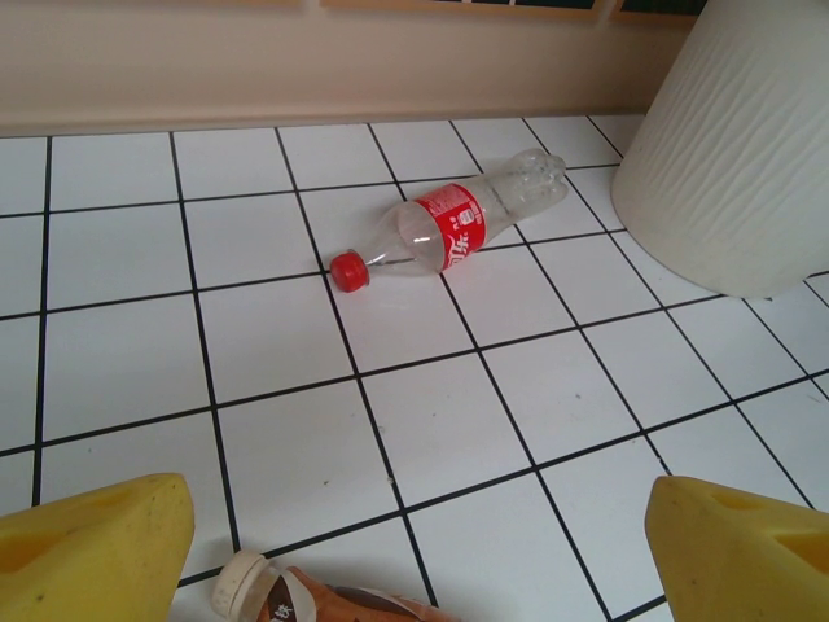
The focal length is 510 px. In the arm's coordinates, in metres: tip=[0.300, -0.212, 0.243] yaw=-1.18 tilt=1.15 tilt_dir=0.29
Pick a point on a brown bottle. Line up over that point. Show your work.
Brown bottle: at (317, 599)
Where the gripper would land: below the picture
Gap right in the picture ~ -0.007 m
Gap up in the picture ~ 0.015 m
Picture right, in the arm's axes = (cos(yaw), sin(yaw)) = (cos(-1.18), sin(-1.18)) = (0.381, -0.925)
Picture up, in the arm's axes = (-sin(yaw), cos(yaw)) = (0.925, 0.381)
Move = gap right * picture right + gap up * picture up = -0.007 * (0.381, -0.925) + 0.015 * (0.925, 0.381) = (0.011, 0.012) m
Goal = tip + move = (0.300, -0.212) + (0.011, 0.012) = (0.311, -0.200) m
Distance to move = sqrt(0.011**2 + 0.012**2) = 0.016 m
Already lined up (within 0.02 m)? 0.016 < 0.02, so yes
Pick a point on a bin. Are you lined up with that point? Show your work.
Bin: at (738, 143)
Where the gripper would land: below the picture
Gap right in the picture ~ 0.283 m
Gap up in the picture ~ 0.331 m
Picture right, in the arm's axes = (cos(yaw), sin(yaw)) = (cos(-1.18), sin(-1.18)) = (0.381, -0.925)
Picture up, in the arm's axes = (-sin(yaw), cos(yaw)) = (0.925, 0.381)
Move = gap right * picture right + gap up * picture up = 0.283 * (0.381, -0.925) + 0.331 * (0.925, 0.381) = (0.414, -0.136) m
Goal = tip + move = (0.300, -0.212) + (0.414, -0.136) = (0.714, -0.348) m
Distance to move = sqrt(0.414**2 + (-0.136)**2) = 0.436 m
Lined up (within 0.02 m)? 0.436 >= 0.02, so no
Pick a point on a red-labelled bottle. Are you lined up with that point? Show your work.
Red-labelled bottle: at (446, 231)
Where the gripper would land: below the picture
Gap right in the picture ~ 0.063 m
Gap up in the picture ~ 0.275 m
Picture right, in the arm's axes = (cos(yaw), sin(yaw)) = (cos(-1.18), sin(-1.18)) = (0.381, -0.925)
Picture up, in the arm's axes = (-sin(yaw), cos(yaw)) = (0.925, 0.381)
Move = gap right * picture right + gap up * picture up = 0.063 * (0.381, -0.925) + 0.275 * (0.925, 0.381) = (0.278, 0.047) m
Goal = tip + move = (0.300, -0.212) + (0.278, 0.047) = (0.578, -0.165) m
Distance to move = sqrt(0.278**2 + 0.047**2) = 0.282 m
Lined up (within 0.02 m)? 0.282 >= 0.02, so no
